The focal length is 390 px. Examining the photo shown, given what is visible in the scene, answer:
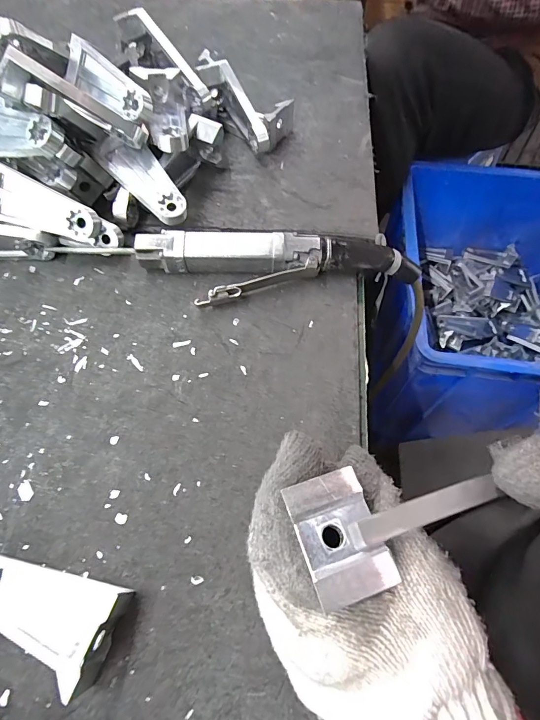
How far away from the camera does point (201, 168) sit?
0.380m

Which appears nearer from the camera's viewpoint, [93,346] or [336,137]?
[93,346]

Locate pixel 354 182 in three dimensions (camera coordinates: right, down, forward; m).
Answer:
(0.080, -0.168, 0.370)

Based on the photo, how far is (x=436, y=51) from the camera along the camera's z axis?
1.699 feet

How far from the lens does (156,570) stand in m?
0.223

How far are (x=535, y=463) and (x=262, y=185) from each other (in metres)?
0.319

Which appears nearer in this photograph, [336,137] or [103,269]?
[103,269]

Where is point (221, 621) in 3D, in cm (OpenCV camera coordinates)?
(-2.6, 14.2, 21.2)

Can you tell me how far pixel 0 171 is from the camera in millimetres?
297

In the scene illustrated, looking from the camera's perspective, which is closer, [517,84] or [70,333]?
[70,333]

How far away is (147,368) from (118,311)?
0.189 feet

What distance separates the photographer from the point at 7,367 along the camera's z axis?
0.919 ft

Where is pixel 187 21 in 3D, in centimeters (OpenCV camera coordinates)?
(-11.4, -46.6, 53.8)

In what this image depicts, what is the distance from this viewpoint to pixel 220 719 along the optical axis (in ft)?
0.637

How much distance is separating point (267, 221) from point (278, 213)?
1.5 cm

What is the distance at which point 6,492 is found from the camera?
24.0cm

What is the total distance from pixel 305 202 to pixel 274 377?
175mm

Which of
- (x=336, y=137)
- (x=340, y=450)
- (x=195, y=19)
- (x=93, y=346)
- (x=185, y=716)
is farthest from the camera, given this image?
(x=195, y=19)

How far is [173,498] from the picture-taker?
24.1cm

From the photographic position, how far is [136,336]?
295mm

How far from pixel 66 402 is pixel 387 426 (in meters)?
0.585

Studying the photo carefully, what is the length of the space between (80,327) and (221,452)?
0.148 m

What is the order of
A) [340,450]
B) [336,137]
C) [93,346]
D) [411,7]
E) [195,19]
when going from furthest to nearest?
[411,7], [195,19], [336,137], [93,346], [340,450]
